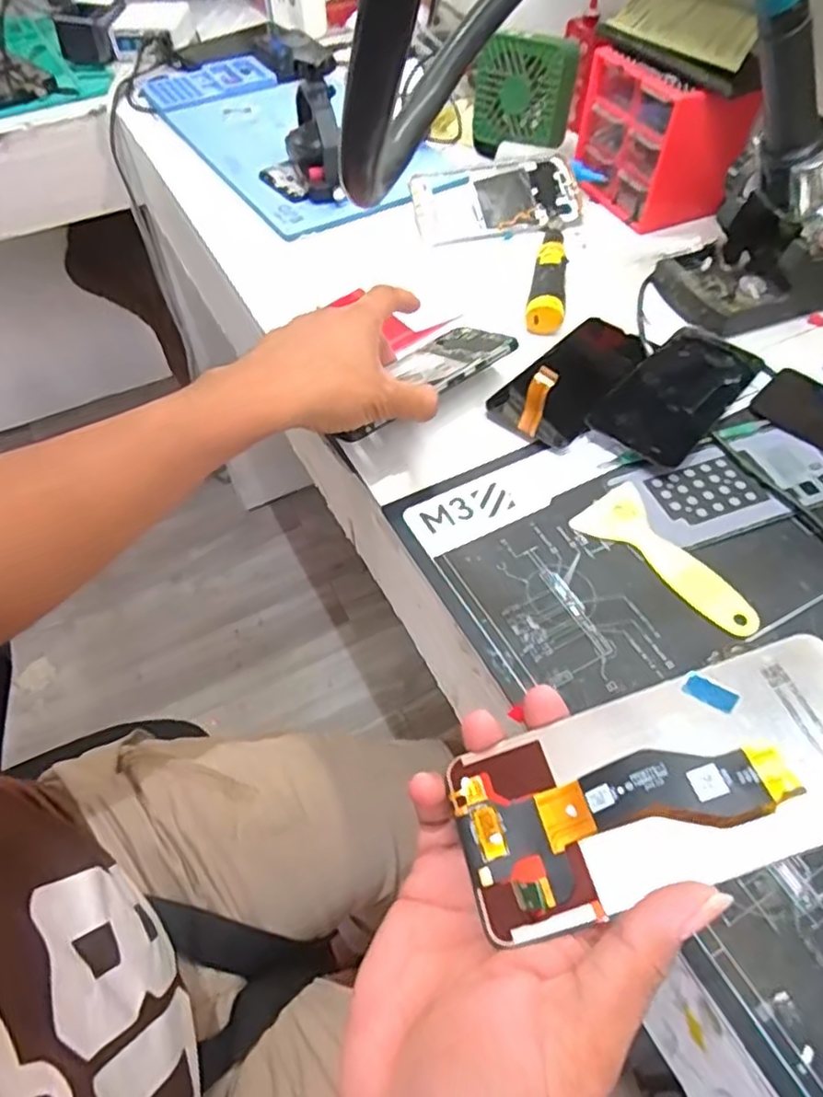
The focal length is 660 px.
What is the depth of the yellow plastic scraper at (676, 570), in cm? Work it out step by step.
Edge pixels: (585, 510), (760, 629)
True span across the line of sight ≈ 13.5 cm
Apparent span = sqrt((760 - 585)^2 + (629 - 510)^2) = 212 px
Distance = focal length * true span / apparent span = 660 * 13.5 / 212 = 42.0 cm
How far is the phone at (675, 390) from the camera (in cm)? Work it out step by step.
Edge pixels: (719, 339), (628, 449)
True span across the line of sight ≈ 10.8 cm
Apparent span = sqrt((719 - 628)^2 + (449 - 339)^2) = 143 px
Distance = focal length * true span / apparent span = 660 * 10.8 / 143 = 49.8 cm
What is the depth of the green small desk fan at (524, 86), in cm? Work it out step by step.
Edge pixels: (493, 35), (492, 157)
True span across the line of sight ≈ 12.6 cm
Apparent span = sqrt((493 - 492)^2 + (157 - 35)^2) = 122 px
Distance = focal length * true span / apparent span = 660 * 12.6 / 122 = 68.2 cm
